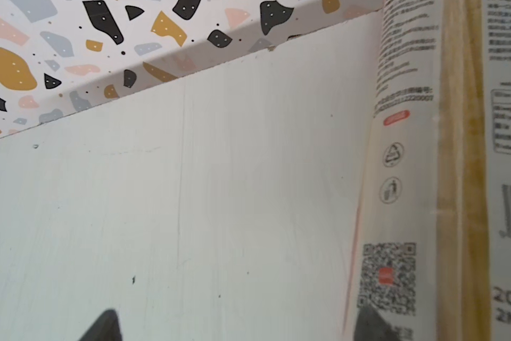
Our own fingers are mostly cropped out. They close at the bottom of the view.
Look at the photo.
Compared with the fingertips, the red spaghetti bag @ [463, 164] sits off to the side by 0.086 meters to the right.
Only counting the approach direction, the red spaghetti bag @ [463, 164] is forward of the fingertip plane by 0.055 meters.
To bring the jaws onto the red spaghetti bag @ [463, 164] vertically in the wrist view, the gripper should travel 0.013 meters up.
